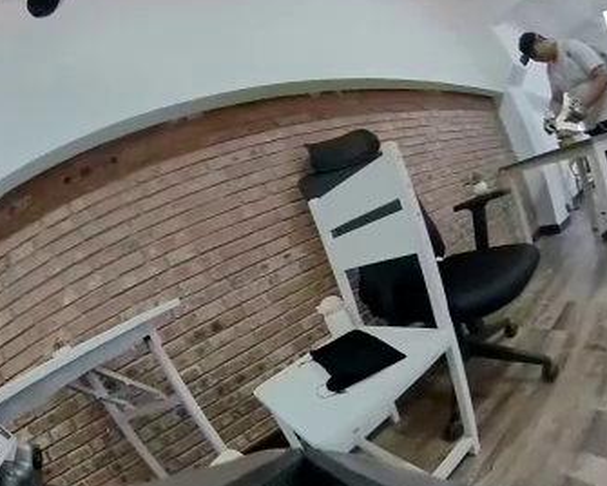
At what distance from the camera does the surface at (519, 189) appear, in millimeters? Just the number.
2113
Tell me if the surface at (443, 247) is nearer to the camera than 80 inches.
Yes.
